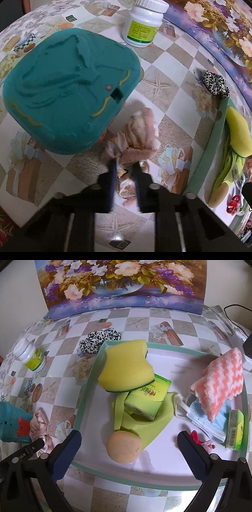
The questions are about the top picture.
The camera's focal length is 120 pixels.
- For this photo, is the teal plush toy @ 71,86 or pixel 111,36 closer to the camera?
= teal plush toy @ 71,86
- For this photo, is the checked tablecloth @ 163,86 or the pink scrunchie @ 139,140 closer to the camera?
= pink scrunchie
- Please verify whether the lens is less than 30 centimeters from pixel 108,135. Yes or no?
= Yes
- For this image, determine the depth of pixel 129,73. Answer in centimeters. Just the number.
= 6.2
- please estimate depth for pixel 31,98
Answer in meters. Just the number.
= 0.044
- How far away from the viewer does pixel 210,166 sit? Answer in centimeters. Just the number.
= 12.6
